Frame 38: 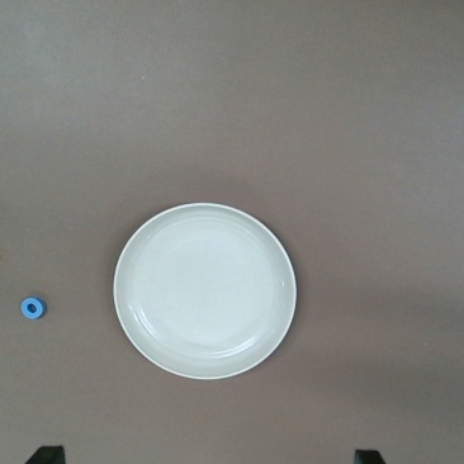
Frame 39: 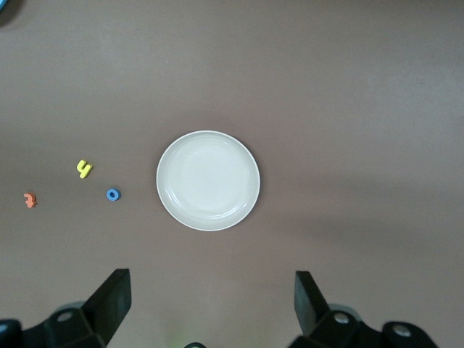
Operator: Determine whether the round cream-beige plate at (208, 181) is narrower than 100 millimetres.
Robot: nope
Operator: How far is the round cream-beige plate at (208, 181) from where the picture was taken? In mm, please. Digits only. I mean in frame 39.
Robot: 556
